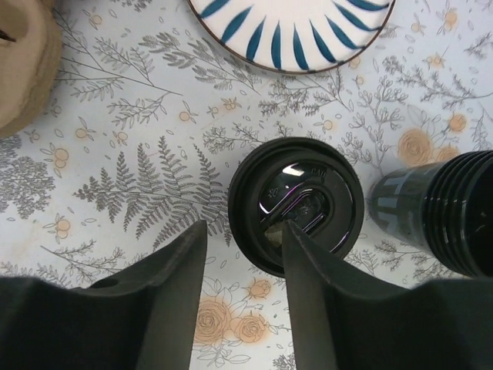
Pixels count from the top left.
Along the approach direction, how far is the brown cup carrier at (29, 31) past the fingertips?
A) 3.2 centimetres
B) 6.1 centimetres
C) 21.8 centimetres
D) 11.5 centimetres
D)
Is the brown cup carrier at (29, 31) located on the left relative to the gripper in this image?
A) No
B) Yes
B)
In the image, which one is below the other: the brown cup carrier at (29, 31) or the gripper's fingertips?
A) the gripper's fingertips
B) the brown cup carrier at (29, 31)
A)
